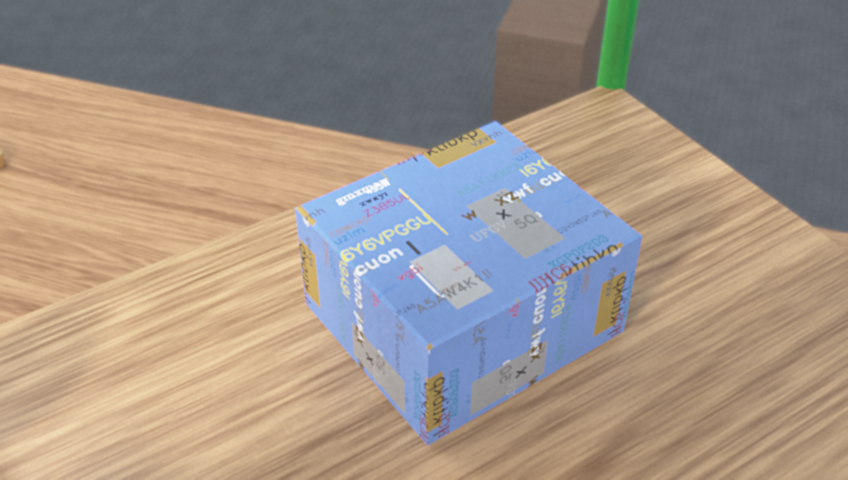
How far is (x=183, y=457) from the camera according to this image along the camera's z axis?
0.801 feet

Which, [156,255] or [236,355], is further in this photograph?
[156,255]

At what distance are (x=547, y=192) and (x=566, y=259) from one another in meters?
0.025

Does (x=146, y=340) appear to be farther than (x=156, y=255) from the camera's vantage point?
No

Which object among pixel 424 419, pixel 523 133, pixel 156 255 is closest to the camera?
pixel 424 419

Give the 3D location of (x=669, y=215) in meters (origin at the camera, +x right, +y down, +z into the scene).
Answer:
(0.075, -0.007, 0.309)

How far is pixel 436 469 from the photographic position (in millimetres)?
242

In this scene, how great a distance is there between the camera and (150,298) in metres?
0.283

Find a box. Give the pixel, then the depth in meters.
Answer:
[465,275], 0.238 meters

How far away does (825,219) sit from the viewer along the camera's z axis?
205.1cm

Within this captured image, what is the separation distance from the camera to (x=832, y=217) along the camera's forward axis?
6.743 feet

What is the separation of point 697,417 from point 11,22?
8.804ft

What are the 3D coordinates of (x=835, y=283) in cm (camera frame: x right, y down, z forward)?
(11.7, 1.2, 28.8)

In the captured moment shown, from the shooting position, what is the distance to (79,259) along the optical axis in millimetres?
611

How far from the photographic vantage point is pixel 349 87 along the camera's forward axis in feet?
7.859

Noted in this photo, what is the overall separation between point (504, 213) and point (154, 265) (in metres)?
0.106

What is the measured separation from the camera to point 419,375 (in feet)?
0.762

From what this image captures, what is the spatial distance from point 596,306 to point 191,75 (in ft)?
7.528
